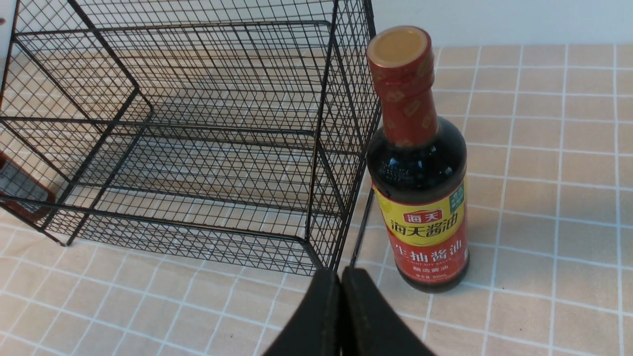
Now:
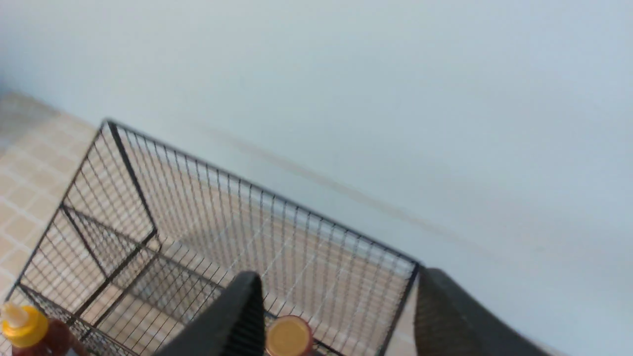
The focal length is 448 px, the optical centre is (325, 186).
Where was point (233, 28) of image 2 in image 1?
out of view
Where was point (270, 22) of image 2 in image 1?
out of view
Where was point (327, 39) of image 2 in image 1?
out of view
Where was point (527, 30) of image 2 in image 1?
out of view
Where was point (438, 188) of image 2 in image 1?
out of view
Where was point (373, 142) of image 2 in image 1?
out of view
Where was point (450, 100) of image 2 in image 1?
out of view
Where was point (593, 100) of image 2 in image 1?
out of view
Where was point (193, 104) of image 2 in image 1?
out of view
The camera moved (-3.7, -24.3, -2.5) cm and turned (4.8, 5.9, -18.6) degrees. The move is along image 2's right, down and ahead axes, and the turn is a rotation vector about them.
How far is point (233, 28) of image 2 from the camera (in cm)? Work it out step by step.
In image 1: out of view, so can't triangulate
Estimated depth ~ 44.0 cm
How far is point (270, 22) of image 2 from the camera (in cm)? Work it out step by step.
In image 1: out of view, so can't triangulate
Estimated depth ~ 40.9 cm
